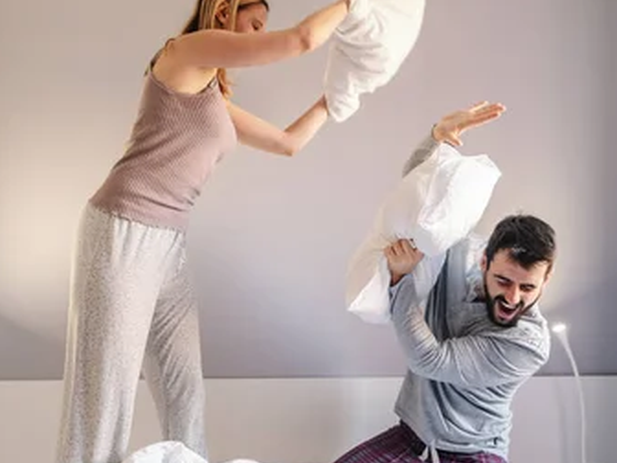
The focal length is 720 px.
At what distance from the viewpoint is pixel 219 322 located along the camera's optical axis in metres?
2.40

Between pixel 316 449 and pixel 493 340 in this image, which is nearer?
pixel 493 340

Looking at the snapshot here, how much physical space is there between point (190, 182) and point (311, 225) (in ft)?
2.82

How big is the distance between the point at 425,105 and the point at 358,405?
1036 mm

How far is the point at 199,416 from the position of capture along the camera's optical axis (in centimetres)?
174

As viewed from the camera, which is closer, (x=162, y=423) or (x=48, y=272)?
(x=162, y=423)

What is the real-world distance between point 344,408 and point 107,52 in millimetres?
1445

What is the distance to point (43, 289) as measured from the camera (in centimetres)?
240

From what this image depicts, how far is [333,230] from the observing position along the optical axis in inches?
96.0

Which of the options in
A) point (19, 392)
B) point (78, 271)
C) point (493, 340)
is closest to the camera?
point (78, 271)

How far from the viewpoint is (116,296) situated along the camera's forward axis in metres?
1.48

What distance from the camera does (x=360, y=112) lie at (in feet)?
8.12

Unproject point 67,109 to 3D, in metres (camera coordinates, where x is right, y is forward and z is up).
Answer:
(-0.82, 2.45, 0.42)

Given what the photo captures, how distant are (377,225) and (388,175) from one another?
60 cm

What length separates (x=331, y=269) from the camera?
243 cm

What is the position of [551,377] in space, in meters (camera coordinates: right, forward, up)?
(0.80, 2.34, -0.48)

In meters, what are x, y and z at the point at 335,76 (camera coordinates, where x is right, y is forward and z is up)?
(0.07, 1.79, 0.39)

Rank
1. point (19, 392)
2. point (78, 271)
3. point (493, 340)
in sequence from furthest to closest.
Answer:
1. point (19, 392)
2. point (493, 340)
3. point (78, 271)

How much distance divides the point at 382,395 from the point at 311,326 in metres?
0.33

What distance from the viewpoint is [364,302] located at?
1.80 m

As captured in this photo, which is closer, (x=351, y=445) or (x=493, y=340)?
(x=493, y=340)

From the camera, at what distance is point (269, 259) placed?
2420mm

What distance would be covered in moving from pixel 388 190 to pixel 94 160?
1.01 m
